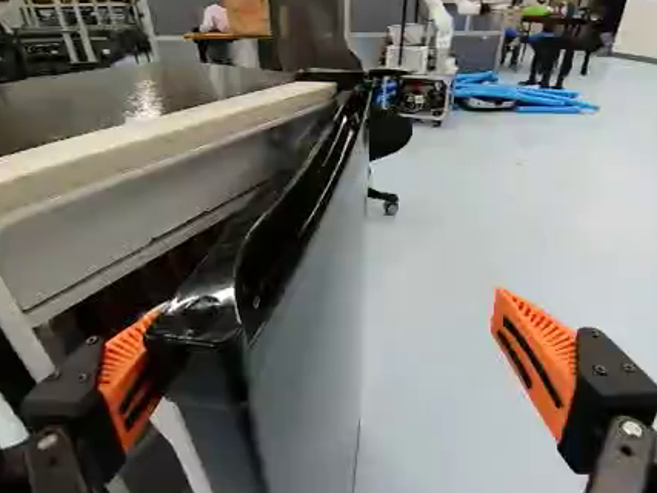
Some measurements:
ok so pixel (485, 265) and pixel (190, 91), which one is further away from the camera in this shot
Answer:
Pixel (485, 265)
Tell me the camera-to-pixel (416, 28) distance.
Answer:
2.99 meters
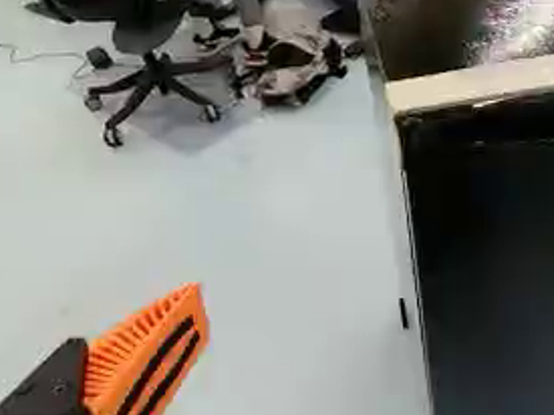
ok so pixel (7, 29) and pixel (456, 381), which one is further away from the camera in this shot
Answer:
Pixel (7, 29)
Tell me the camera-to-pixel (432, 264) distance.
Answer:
0.44 meters
